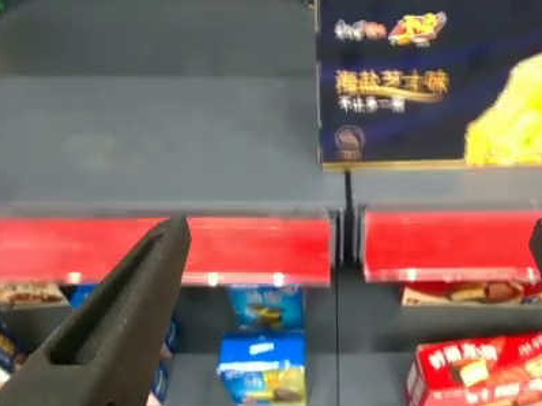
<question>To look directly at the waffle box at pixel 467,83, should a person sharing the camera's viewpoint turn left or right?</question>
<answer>Right.</answer>
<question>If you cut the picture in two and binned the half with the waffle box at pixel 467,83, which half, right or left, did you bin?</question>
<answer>Right.</answer>
